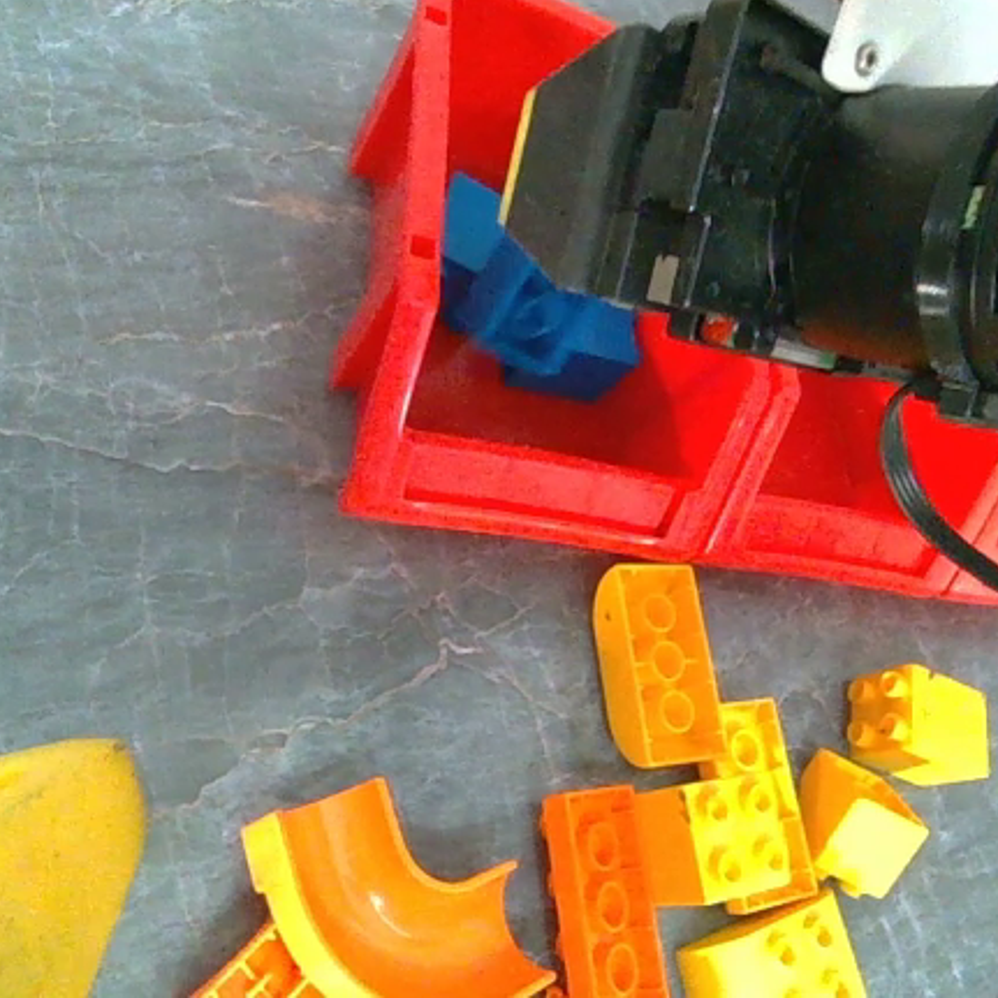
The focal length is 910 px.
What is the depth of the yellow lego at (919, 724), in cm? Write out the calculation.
Physical span ≈ 5.2 cm
Edges: (848, 724), (987, 724)
Apparent span = 987 − 848 = 139 px
Distance = focal length × physical span / apparent span = 910 × 5.2 / 139 = 34.0 cm
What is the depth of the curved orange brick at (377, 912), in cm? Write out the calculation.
Physical span ≈ 6.2 cm
Edges: (288, 944), (515, 865)
Apparent span = √((515 − 288)² + (944 − 865)²) = 240 px
Distance = focal length × physical span / apparent span = 910 × 6.2 / 240 = 23.5 cm
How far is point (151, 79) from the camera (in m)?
0.313
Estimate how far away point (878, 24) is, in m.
0.178
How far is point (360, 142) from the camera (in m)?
0.328
